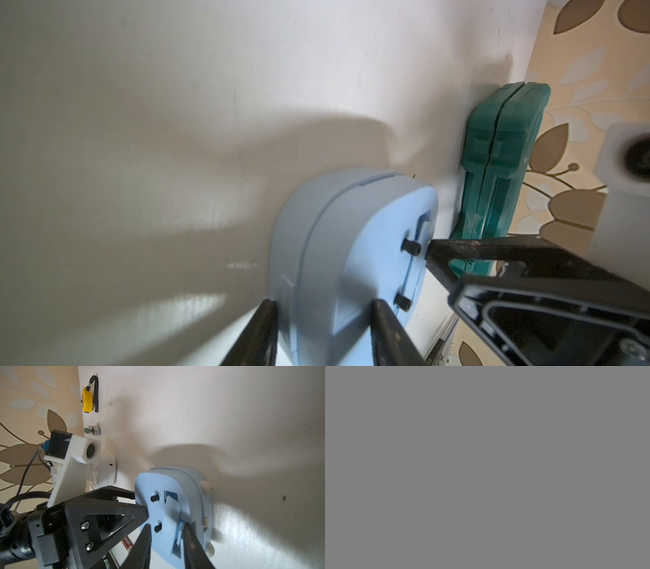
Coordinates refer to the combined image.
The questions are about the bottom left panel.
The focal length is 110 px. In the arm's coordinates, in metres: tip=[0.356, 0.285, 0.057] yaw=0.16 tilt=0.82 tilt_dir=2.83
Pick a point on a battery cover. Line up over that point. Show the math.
Battery cover: pixel (171, 515)
Spot straight below the gripper: (172, 525)
Gap right in the picture ≈ -0.001 m
Gap up in the picture ≈ 0.008 m
Picture right, in the arm's axes = (cos(yaw), sin(yaw)) = (cos(0.16), sin(0.16)) = (0.987, 0.159)
Picture up, in the arm's axes = (-sin(yaw), cos(yaw)) = (-0.159, 0.987)
Move = gap right · picture right + gap up · picture up = -0.001 · (0.987, 0.159) + 0.008 · (-0.159, 0.987) = (-0.002, 0.008) m
Goal = tip + move = (0.356, 0.285) + (-0.002, 0.008) = (0.354, 0.293) m
Distance to move = √((-0.002)² + 0.008²) = 0.008 m
Lined up before moving (within 0.02 m)? 0.008 < 0.02, so yes
